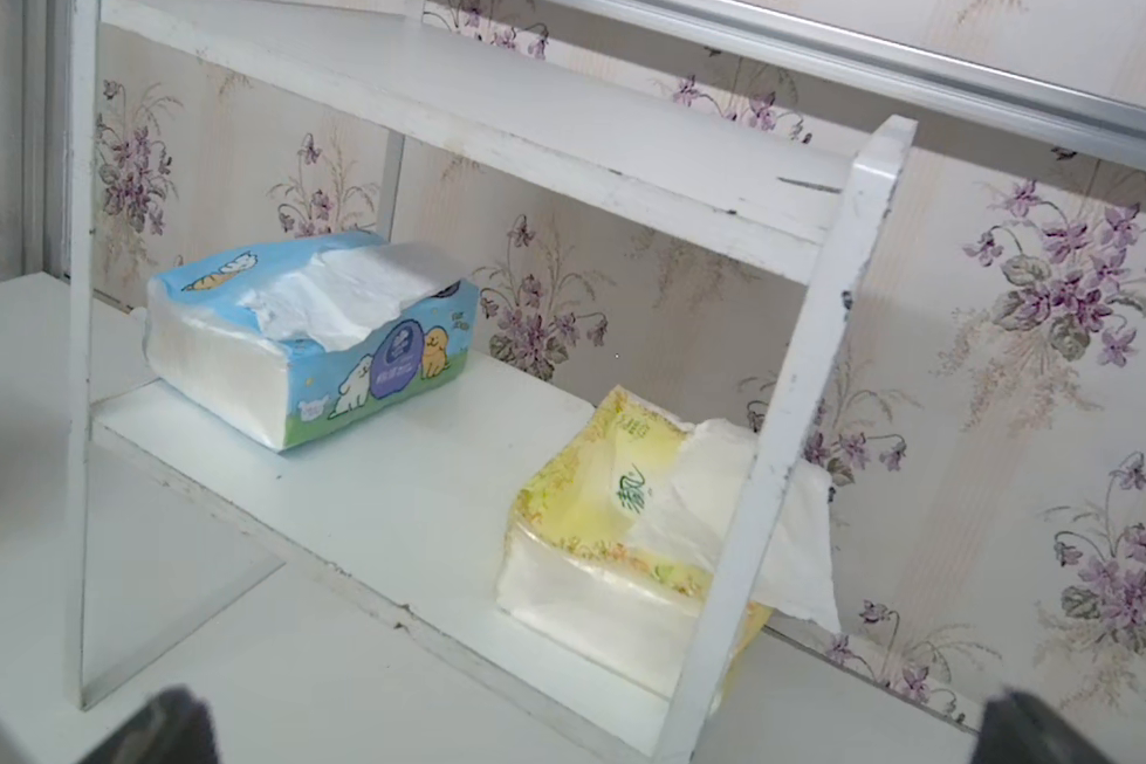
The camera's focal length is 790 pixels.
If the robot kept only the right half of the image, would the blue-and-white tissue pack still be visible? no
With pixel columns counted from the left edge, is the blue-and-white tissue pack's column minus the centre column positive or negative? negative
